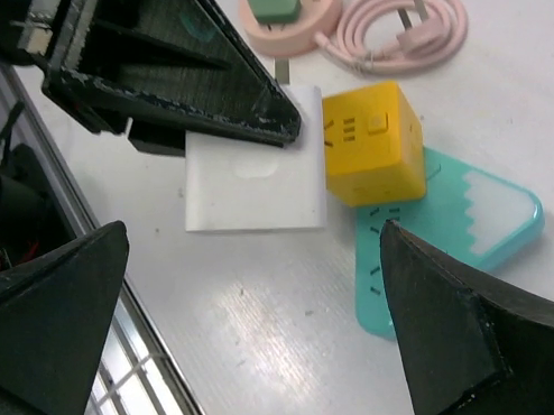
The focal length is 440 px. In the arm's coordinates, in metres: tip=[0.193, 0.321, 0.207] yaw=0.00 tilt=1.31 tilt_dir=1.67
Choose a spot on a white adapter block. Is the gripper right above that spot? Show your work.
White adapter block: at (243, 186)
Spot straight below the gripper: (352, 305)
Offset right in the image ~ -0.004 m
Offset up in the image ~ 0.020 m
Image right, in the arm's axes = (cos(yaw), sin(yaw)) = (cos(0.00), sin(0.00)) = (1.000, 0.000)
Image up, in the arm's axes = (-sin(yaw), cos(yaw)) = (0.000, 1.000)
Move = offset right * image right + offset up * image up = -0.004 * (1.000, 0.000) + 0.020 * (0.000, 1.000) = (-0.004, 0.020) m
New position = tip + move = (0.193, 0.321) + (-0.004, 0.020) = (0.189, 0.341) m
Distance to move = sqrt((-0.004)**2 + 0.020**2) = 0.02040 m
Lined up (within 0.02 m)? 0.02040 >= 0.02, so no
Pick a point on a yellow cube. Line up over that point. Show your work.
Yellow cube: at (374, 130)
Spot straight below the gripper: (352, 305)
Offset right in the image ~ 0.033 m
Offset up in the image ~ 0.091 m
Image right, in the arm's axes = (cos(yaw), sin(yaw)) = (cos(0.00), sin(0.00)) = (1.000, 0.000)
Image up, in the arm's axes = (-sin(yaw), cos(yaw)) = (0.000, 1.000)
Move = offset right * image right + offset up * image up = 0.033 * (1.000, 0.000) + 0.091 * (0.000, 1.000) = (0.033, 0.091) m
New position = tip + move = (0.193, 0.321) + (0.033, 0.091) = (0.226, 0.412) m
Distance to move = sqrt(0.033**2 + 0.091**2) = 0.097 m
Already lined up (within 0.02 m)? 0.097 >= 0.02, so no
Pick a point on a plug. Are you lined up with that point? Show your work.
Plug: at (431, 29)
Spot straight below the gripper: (352, 305)
Offset right in the image ~ 0.080 m
Offset up in the image ~ 0.207 m
Image right, in the arm's axes = (cos(yaw), sin(yaw)) = (cos(0.00), sin(0.00)) = (1.000, 0.000)
Image up, in the arm's axes = (-sin(yaw), cos(yaw)) = (0.000, 1.000)
Move = offset right * image right + offset up * image up = 0.080 * (1.000, 0.000) + 0.207 * (0.000, 1.000) = (0.080, 0.207) m
New position = tip + move = (0.193, 0.321) + (0.080, 0.207) = (0.273, 0.528) m
Distance to move = sqrt(0.080**2 + 0.207**2) = 0.222 m
Lined up (within 0.02 m)? 0.222 >= 0.02, so no
